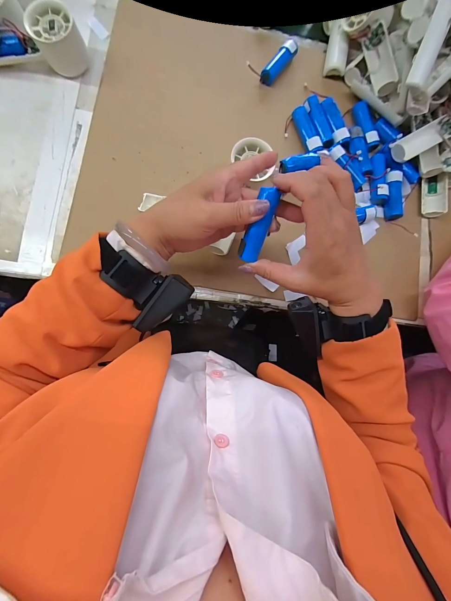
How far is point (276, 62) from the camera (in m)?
0.407
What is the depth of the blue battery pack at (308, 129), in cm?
41.3
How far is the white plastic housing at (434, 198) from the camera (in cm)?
42.8
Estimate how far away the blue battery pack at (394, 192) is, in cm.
41.9
